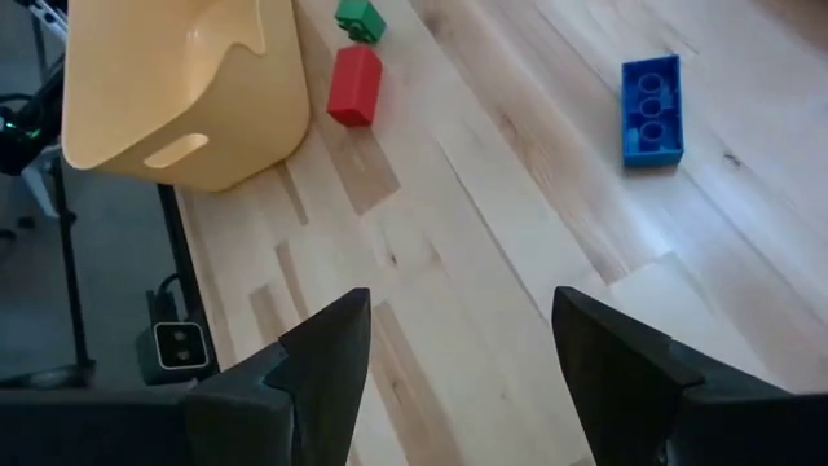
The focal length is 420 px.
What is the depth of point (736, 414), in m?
0.05
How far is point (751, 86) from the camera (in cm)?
25.5
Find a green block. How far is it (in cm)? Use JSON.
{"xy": [360, 21], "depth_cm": 36.4}
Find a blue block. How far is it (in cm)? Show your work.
Pixel: (651, 92)
Opposite edges: (649, 59), (654, 165)
Size in the image = √((654 - 649)² + (165 - 59)²) = 106 px
True size ≈ 6.8 cm
Depth = focal length · true size / size in the image = 420 · 6.8 / 106 = 26.9 cm
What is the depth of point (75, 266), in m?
2.11
